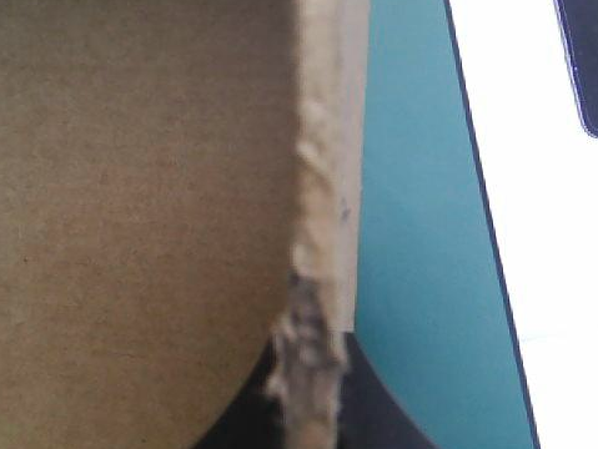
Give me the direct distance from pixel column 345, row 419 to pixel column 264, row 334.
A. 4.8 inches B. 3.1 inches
B. 3.1 inches
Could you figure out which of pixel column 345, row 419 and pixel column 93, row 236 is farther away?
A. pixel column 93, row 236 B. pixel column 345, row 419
A. pixel column 93, row 236
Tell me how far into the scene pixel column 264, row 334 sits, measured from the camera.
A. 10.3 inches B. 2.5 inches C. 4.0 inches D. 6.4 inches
D. 6.4 inches
